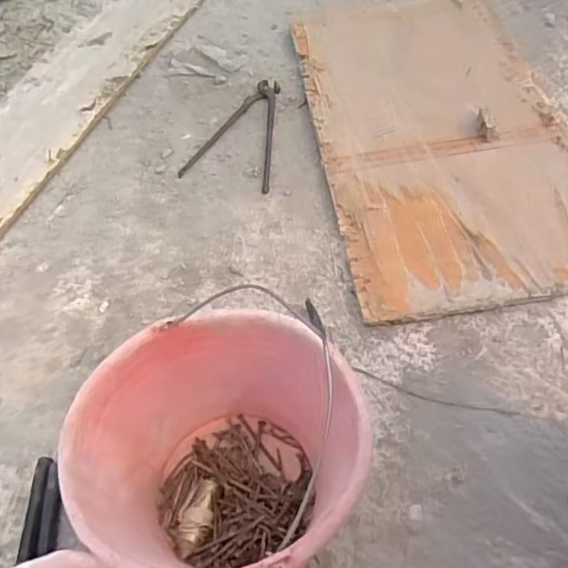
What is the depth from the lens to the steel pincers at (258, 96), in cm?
93.1
